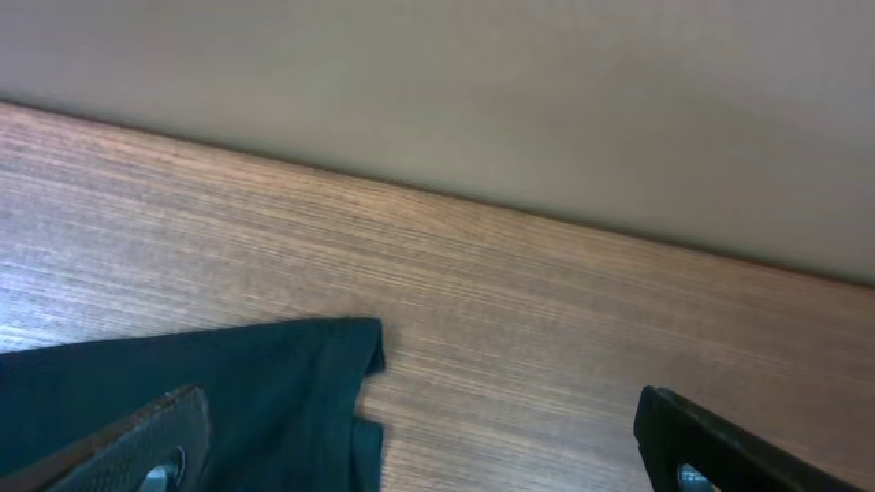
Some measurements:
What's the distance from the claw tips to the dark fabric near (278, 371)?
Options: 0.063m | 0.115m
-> 0.115m
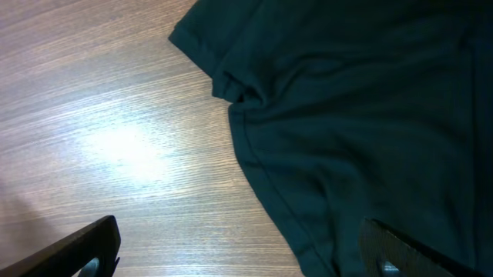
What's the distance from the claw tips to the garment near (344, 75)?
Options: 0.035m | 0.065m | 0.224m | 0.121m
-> 0.224m
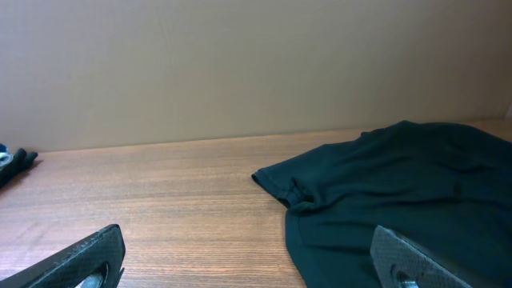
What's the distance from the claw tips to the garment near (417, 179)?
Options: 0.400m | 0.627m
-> 0.400m
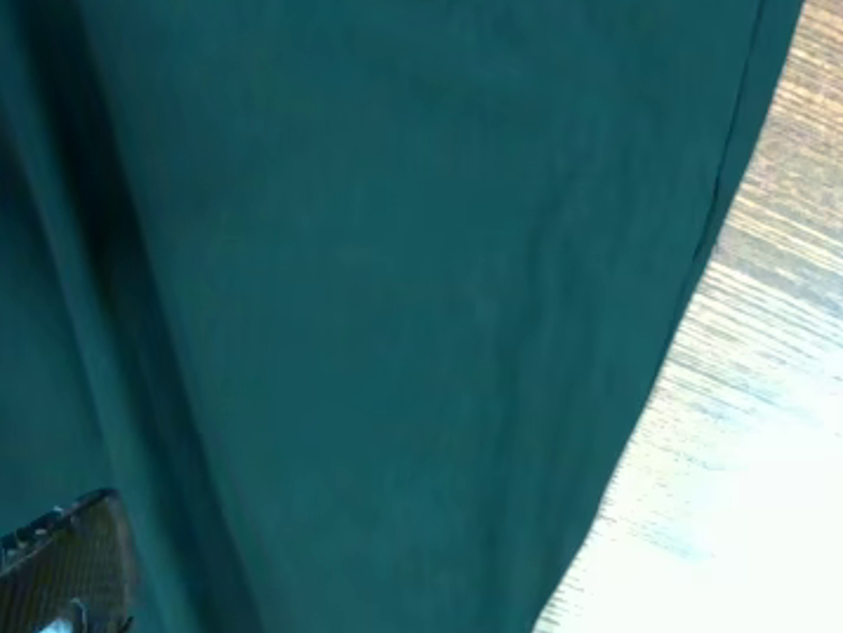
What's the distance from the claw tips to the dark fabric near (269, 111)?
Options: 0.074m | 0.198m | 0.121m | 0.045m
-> 0.198m
